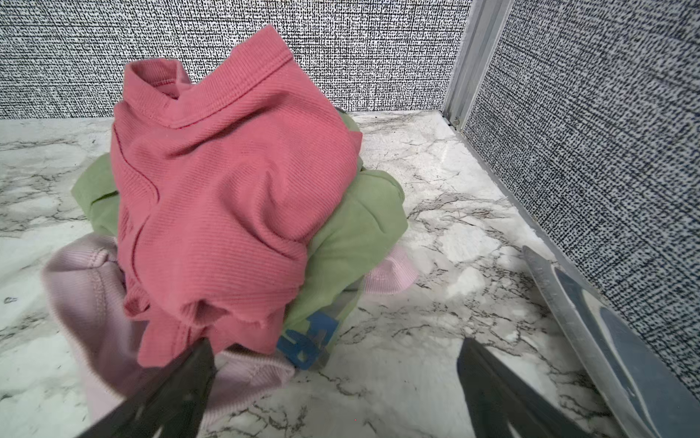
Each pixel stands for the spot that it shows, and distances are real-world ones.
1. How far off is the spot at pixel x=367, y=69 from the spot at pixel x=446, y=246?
12.2 inches
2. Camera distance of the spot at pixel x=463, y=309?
7.8 inches
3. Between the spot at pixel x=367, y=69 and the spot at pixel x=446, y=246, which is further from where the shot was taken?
The spot at pixel x=367, y=69
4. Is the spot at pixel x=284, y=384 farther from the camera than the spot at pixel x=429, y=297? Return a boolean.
False
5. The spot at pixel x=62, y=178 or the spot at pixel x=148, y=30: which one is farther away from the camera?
The spot at pixel x=148, y=30
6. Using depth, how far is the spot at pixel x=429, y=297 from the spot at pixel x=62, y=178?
15.8 inches
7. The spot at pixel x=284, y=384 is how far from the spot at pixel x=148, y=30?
17.9 inches
